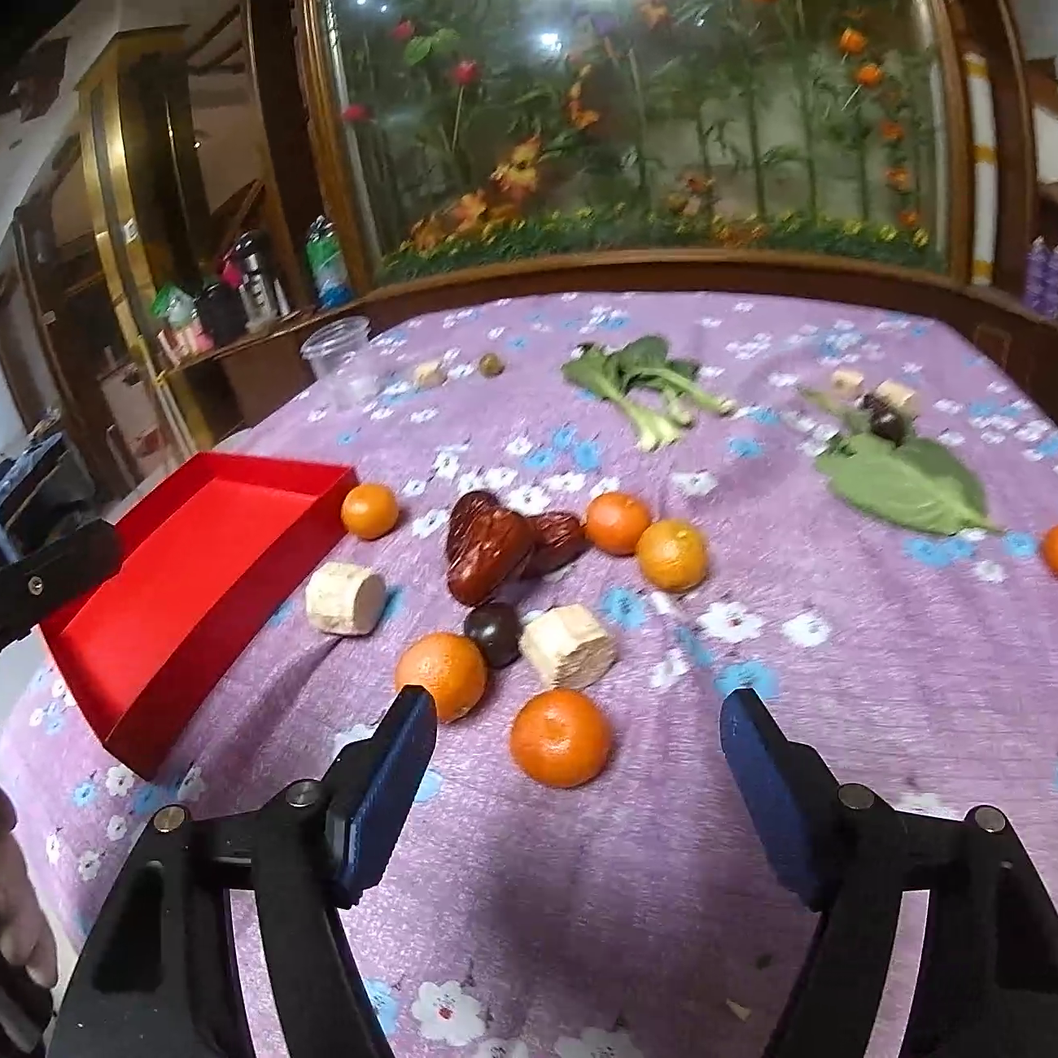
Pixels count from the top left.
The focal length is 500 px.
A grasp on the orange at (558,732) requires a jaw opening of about 34 mm.
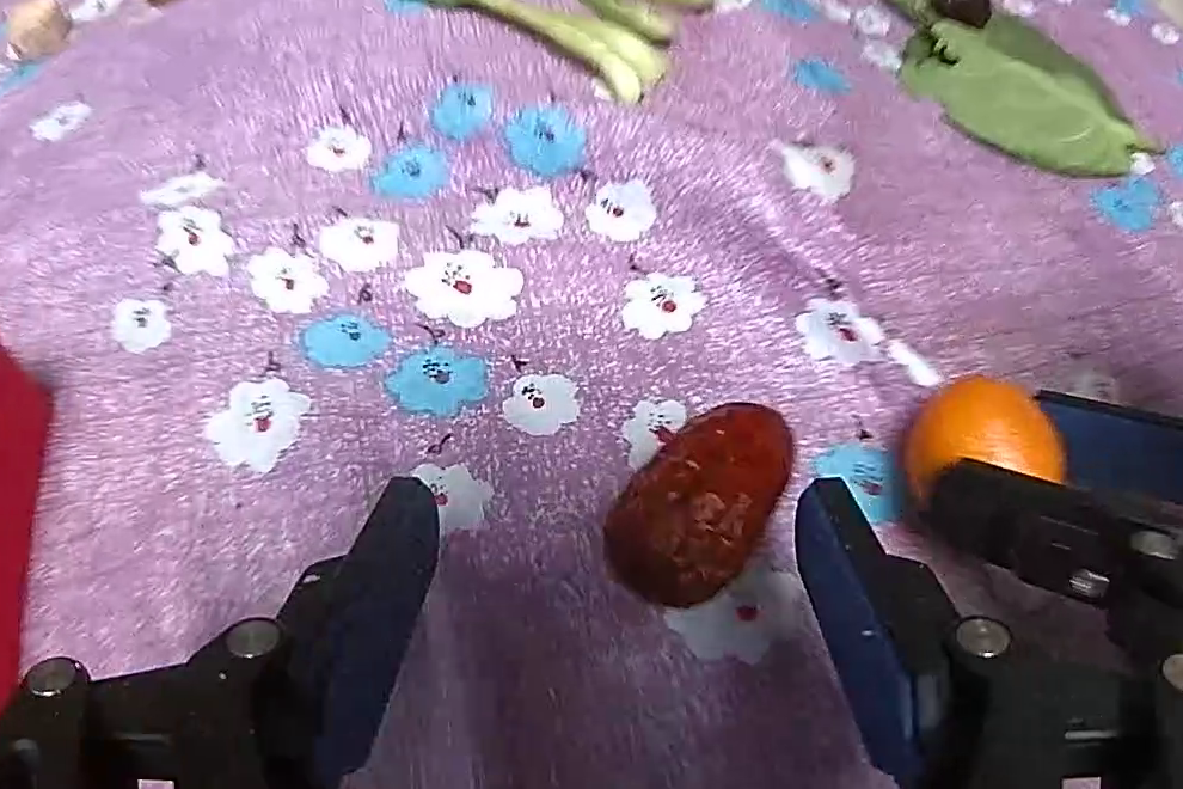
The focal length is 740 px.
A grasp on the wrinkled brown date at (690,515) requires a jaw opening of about 25 mm.
